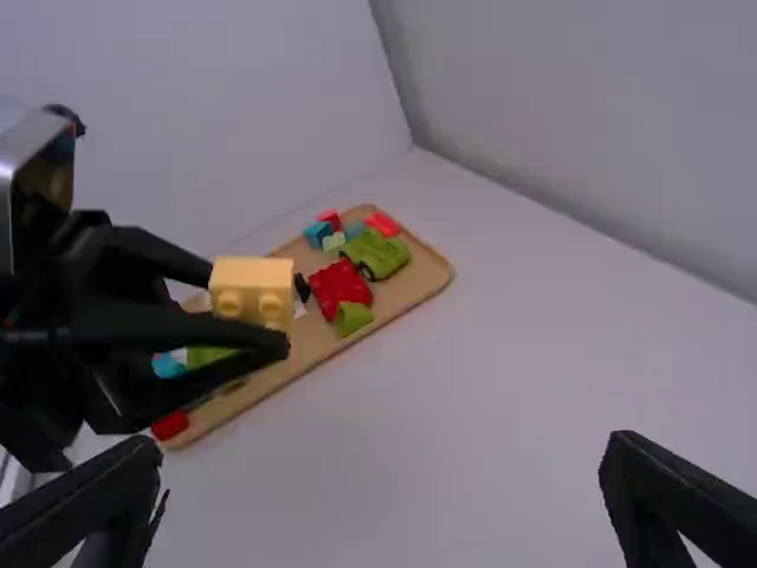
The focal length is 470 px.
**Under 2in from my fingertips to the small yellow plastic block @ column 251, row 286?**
No

